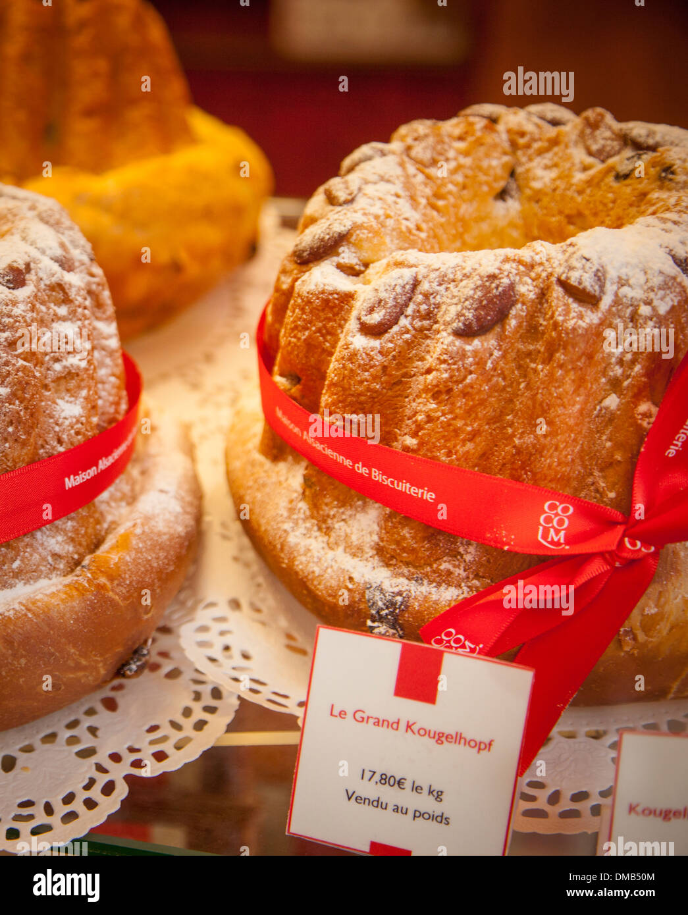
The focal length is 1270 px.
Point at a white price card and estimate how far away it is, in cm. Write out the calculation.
Pixel: (408, 746)
Opposite edges: (300, 745), (520, 750)
Span in pixels = √((520 − 300)² + (750 − 745)²) = 220 px
Actual span ≈ 7.0 cm
Distance = focal length × actual span ÷ span in pixels = 1270 × 7.0 ÷ 220 = 40.4 cm
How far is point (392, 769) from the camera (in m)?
0.405
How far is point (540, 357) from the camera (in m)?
0.444
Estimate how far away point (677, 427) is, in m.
0.435
